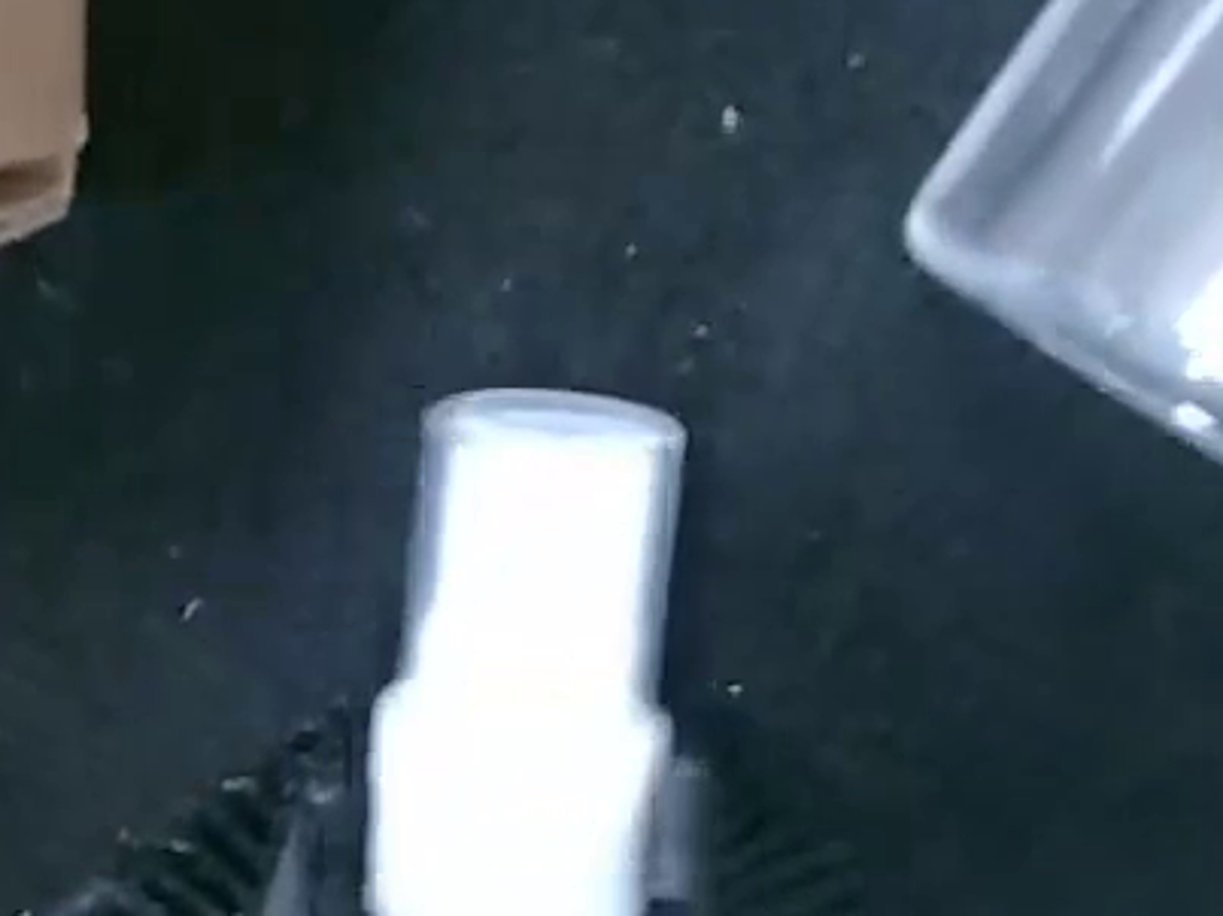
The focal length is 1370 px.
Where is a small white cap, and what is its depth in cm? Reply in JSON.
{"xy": [517, 732], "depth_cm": 11.0}
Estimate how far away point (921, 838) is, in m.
0.123
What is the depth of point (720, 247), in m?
0.106
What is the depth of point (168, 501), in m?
0.116
